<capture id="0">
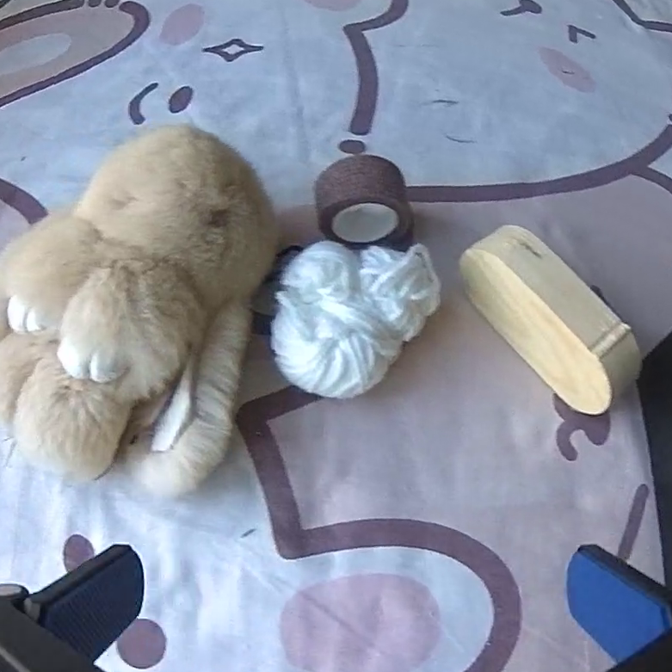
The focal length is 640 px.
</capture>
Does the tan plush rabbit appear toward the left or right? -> Left.
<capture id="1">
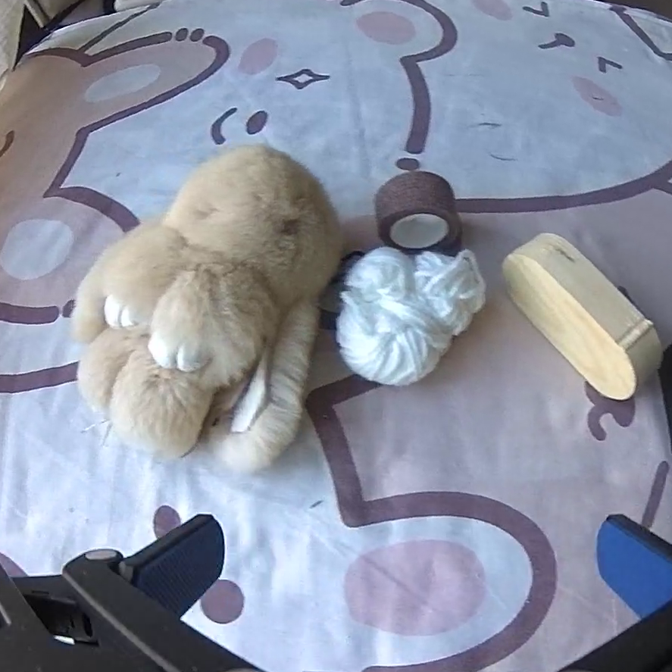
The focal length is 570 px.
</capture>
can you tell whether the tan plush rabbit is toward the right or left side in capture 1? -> Left.
